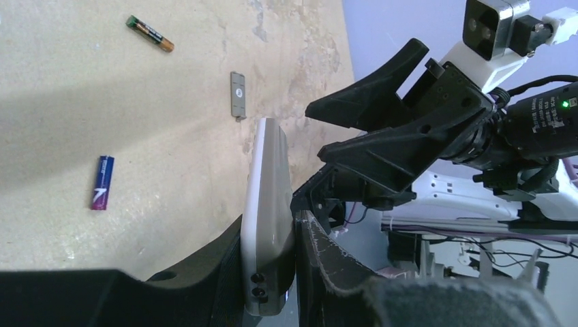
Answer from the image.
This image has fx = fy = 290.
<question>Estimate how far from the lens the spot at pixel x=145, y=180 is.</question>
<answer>Maybe 27 cm.</answer>
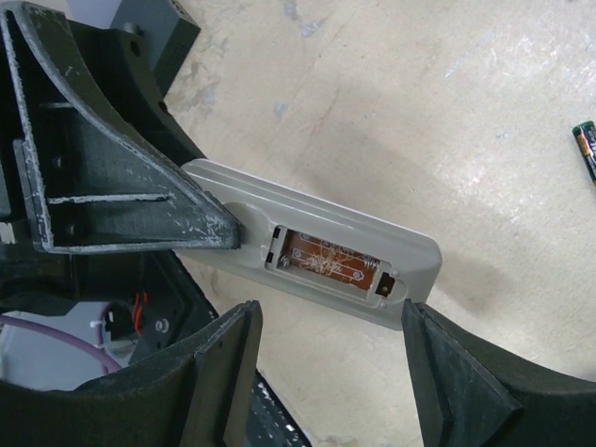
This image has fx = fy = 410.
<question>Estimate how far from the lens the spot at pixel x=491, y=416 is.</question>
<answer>Maybe 6 cm.</answer>
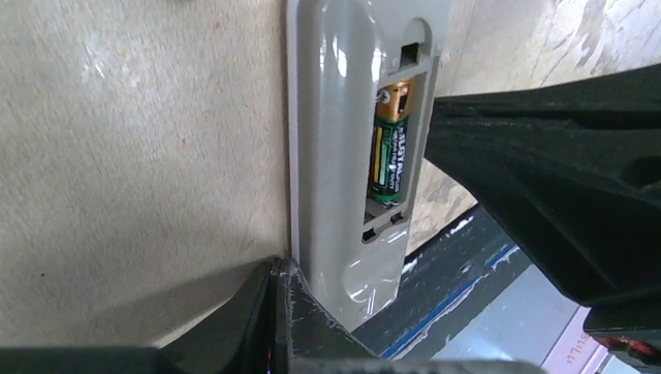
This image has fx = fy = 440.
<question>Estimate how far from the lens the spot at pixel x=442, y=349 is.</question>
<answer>Maybe 31 cm.</answer>
